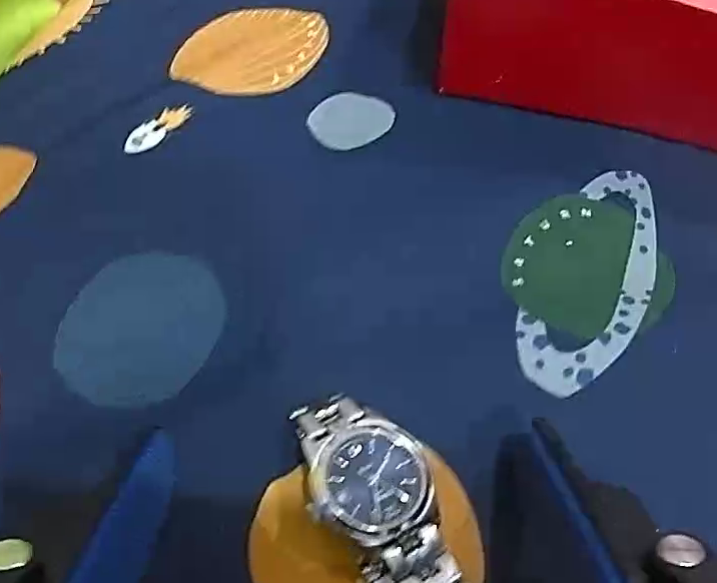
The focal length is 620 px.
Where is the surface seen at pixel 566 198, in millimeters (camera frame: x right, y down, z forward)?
(56, -25, 159)

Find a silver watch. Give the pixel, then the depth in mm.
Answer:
[371,488], 114 mm

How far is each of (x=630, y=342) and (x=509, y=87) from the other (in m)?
0.082

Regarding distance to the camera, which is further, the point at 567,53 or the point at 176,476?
the point at 567,53

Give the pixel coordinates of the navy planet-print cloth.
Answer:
[240,217]

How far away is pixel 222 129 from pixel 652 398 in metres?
0.134

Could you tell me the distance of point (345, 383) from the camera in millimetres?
130

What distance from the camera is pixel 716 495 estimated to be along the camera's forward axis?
116mm

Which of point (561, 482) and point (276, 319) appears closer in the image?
point (561, 482)

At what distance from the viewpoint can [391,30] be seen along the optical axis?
198mm

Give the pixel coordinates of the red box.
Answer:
(691, 67)

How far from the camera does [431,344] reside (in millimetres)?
135

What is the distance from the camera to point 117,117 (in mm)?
173

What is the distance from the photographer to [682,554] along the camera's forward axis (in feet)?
0.237

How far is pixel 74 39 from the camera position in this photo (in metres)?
0.200

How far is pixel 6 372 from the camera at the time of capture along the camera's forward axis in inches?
5.01

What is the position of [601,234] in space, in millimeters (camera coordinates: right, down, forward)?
(64, -14, 153)

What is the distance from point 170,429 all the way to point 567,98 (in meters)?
0.141

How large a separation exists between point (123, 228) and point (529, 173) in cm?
11.0

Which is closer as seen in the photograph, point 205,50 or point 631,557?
point 631,557
